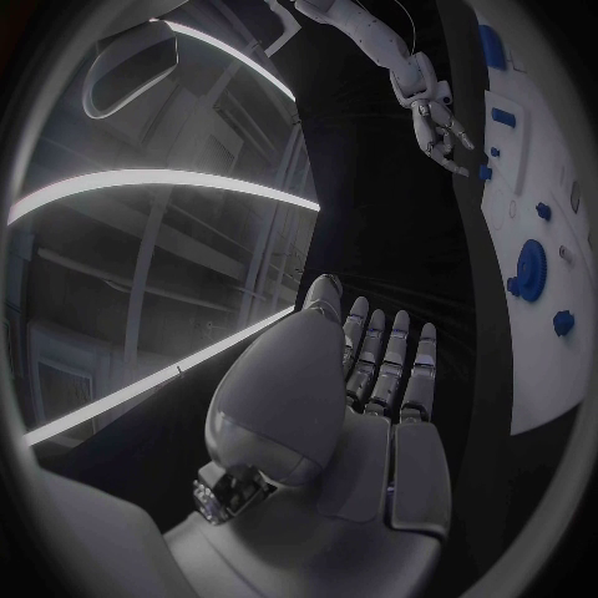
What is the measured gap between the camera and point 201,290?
211.0 centimetres

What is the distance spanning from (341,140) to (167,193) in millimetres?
1783

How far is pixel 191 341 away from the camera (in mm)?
2167

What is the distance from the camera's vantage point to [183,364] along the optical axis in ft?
4.06

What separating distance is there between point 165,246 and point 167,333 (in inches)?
37.46

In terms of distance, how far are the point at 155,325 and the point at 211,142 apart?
80.85 inches

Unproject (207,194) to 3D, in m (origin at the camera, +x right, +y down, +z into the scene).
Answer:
(-1.243, -1.118, 1.867)

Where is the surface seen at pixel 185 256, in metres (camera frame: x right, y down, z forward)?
(-1.449, -0.445, 1.784)

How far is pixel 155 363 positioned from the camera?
1.62 metres

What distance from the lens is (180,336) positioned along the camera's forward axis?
6.630 ft

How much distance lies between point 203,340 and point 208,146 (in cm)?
217.2

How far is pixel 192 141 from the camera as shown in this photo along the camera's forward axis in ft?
4.68

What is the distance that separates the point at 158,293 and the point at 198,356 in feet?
3.15

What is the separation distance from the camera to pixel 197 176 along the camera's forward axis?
3.754 ft

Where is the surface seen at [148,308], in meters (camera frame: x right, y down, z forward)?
(-1.932, 0.077, 1.624)

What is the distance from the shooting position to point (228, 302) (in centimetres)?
238.4

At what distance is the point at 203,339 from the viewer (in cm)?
224.1

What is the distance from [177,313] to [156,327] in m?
0.34
